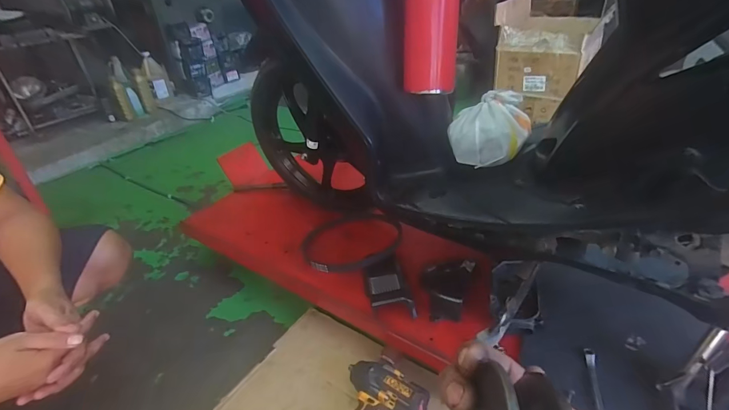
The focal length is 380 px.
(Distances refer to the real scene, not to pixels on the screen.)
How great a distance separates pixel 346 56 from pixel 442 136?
262mm

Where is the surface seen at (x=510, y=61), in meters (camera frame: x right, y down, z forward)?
(0.767, -0.752, 2.007)

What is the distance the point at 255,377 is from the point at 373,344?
279 millimetres

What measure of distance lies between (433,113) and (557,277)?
40.8 centimetres

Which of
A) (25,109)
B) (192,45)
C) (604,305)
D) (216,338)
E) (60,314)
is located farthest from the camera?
(192,45)

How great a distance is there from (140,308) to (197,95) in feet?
6.163

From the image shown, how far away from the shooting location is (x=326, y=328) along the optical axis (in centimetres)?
95.9

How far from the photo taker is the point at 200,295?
1126mm

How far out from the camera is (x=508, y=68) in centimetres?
202.6

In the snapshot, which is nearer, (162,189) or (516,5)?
(162,189)

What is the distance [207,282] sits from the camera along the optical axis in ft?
3.847

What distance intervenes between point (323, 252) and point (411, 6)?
2.066ft

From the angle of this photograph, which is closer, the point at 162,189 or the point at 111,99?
the point at 162,189

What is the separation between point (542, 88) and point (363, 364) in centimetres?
173.9

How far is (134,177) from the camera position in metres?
1.902

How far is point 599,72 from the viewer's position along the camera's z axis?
554 millimetres

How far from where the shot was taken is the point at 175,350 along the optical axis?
37.78 inches

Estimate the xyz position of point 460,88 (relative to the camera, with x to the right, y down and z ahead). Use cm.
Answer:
(66.9, -81.2, 265.5)

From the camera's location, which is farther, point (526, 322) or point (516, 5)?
point (516, 5)

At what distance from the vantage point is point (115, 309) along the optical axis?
1113 mm

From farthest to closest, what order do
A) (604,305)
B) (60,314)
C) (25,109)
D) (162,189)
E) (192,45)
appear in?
1. (192,45)
2. (25,109)
3. (162,189)
4. (604,305)
5. (60,314)

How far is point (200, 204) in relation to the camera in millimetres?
1620

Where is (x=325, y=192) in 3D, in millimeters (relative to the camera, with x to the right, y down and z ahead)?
(-115, -37, 1141)
